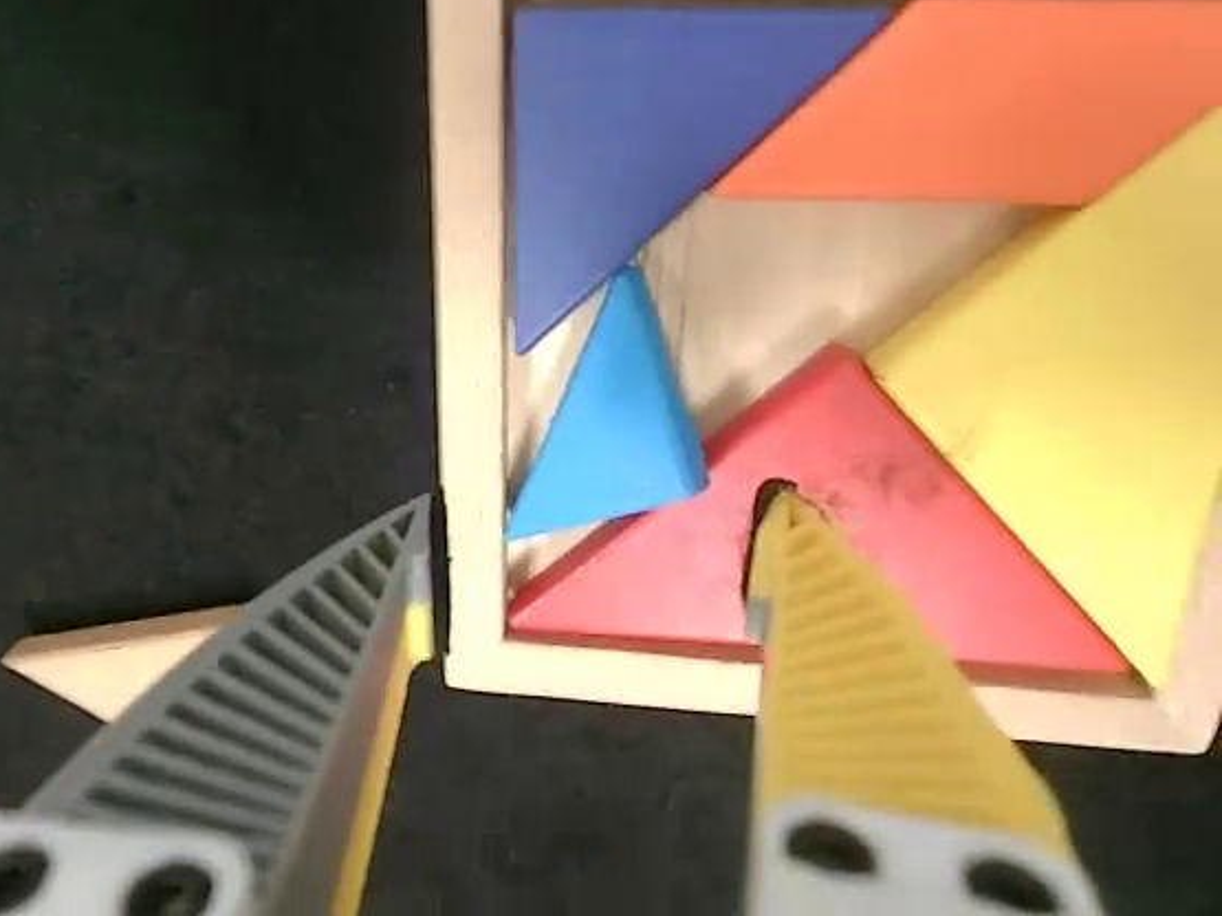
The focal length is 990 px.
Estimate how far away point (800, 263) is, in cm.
14.7
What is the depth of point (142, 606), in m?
0.183
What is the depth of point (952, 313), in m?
0.144
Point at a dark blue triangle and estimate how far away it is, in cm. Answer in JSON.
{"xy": [628, 124], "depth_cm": 14.2}
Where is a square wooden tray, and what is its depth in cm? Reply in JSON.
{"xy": [470, 300], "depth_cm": 15.3}
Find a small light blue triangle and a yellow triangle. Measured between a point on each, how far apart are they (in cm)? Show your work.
Small light blue triangle: pixel (611, 421), depth ≈ 15.5 cm
Yellow triangle: pixel (1090, 366), depth ≈ 14.3 cm
Gap across the image ≈ 6.8 cm
Depth gap = 15.5 - 14.3 = 1.2 cm
Straight-line distance = √(gap across the image² + depth gap²) = √(6.8² + 1.2²) = 6.9 cm
